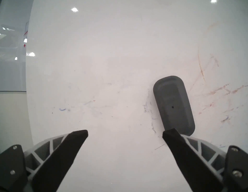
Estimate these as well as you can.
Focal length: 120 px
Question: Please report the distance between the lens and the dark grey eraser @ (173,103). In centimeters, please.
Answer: Approximately 21.5 centimeters

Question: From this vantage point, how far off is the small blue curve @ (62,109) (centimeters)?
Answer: Approximately 30.3 centimeters

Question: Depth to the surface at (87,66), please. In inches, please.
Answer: Approximately 10.8 inches

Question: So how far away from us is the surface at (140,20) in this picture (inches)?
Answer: Approximately 9.3 inches

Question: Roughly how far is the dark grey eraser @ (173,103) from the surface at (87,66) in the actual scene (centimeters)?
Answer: Approximately 20.8 centimeters

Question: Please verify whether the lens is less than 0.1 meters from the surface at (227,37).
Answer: No

